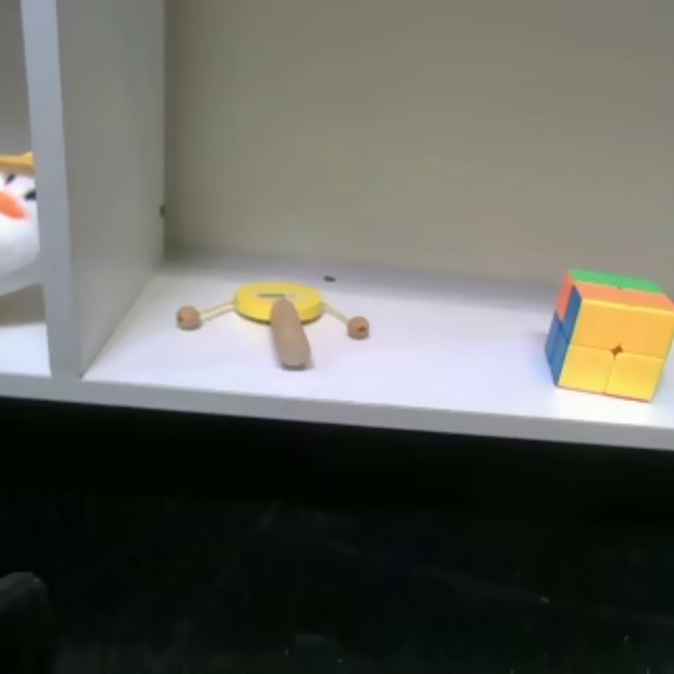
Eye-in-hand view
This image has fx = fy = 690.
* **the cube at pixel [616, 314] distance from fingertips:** 10.1 in
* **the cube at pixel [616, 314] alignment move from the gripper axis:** right: 4.2 in, then down: 2.0 in
